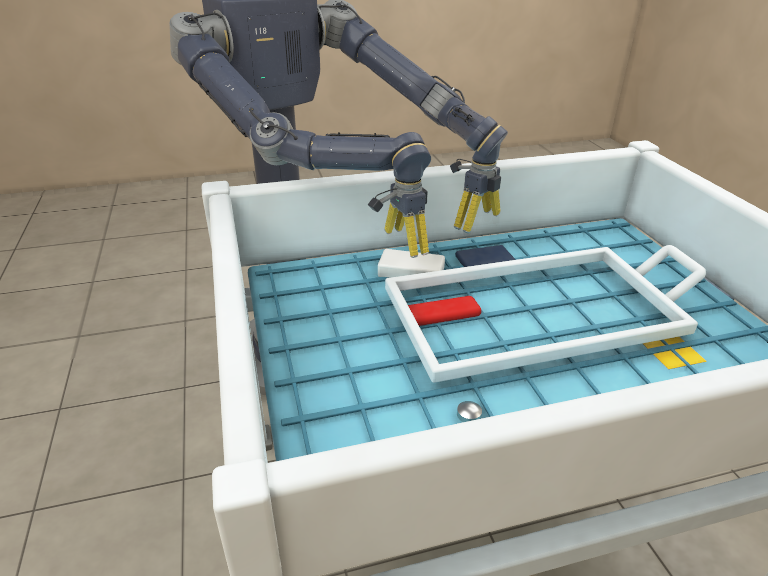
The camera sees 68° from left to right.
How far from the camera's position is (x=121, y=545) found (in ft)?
5.605

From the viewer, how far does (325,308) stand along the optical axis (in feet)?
4.668

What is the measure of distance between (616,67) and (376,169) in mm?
3819

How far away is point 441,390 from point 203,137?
323.8 cm

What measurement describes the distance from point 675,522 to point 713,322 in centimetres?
53.4

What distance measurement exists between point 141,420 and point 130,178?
7.539ft

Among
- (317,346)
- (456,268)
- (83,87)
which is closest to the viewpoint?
(317,346)

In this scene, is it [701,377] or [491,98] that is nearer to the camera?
[701,377]

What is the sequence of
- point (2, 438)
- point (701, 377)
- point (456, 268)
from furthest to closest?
point (2, 438), point (456, 268), point (701, 377)

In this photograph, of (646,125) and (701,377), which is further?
(646,125)

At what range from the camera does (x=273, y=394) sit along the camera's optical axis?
3.849ft

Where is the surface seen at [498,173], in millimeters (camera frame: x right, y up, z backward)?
(300, 300, -1502)

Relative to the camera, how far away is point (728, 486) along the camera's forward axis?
1.142 metres

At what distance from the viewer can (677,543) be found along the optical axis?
5.688ft

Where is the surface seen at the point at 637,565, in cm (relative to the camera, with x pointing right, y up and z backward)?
(73.9, -80.9, -167.4)

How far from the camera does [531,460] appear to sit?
85.3cm

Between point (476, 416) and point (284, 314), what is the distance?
544 millimetres

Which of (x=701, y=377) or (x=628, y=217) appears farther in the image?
(x=628, y=217)

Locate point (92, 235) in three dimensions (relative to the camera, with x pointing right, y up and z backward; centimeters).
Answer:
(-166.3, 29.9, -327.6)

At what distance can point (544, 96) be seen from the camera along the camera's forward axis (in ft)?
14.364

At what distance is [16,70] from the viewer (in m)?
3.368

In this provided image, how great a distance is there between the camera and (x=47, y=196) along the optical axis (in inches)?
145.52

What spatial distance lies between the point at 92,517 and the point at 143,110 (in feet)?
8.908
